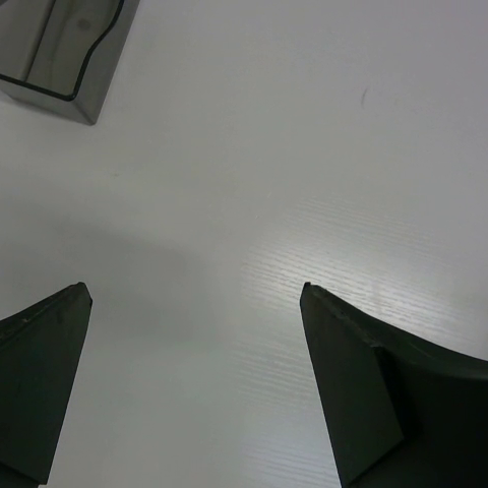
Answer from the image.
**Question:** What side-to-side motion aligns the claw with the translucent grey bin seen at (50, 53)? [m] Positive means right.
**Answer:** -0.121

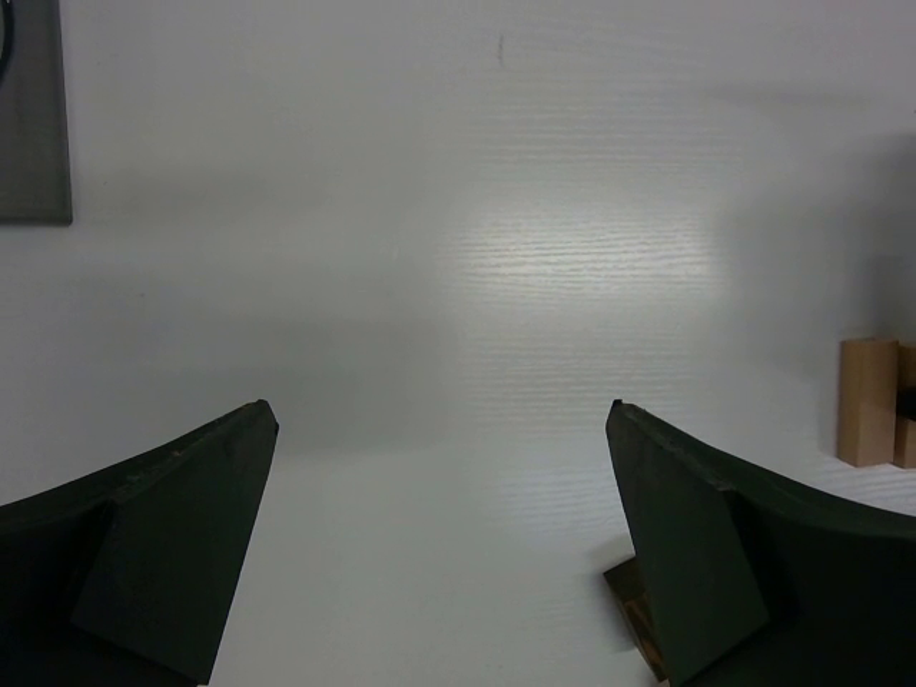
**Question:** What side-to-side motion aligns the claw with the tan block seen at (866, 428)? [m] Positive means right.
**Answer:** 0.243

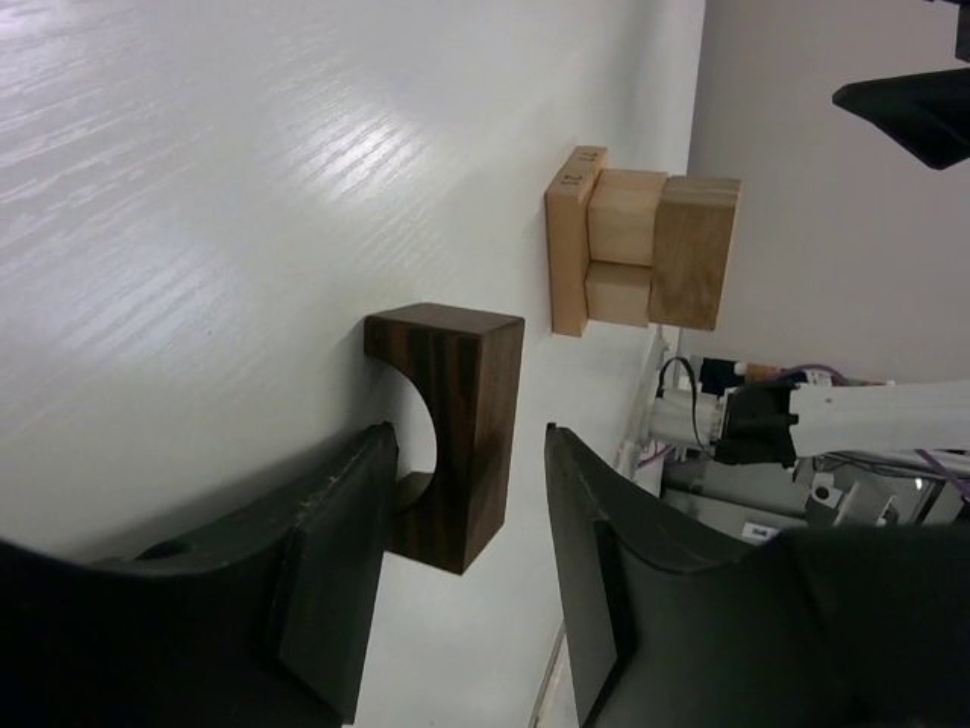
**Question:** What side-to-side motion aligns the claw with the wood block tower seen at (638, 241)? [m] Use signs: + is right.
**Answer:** 0.071

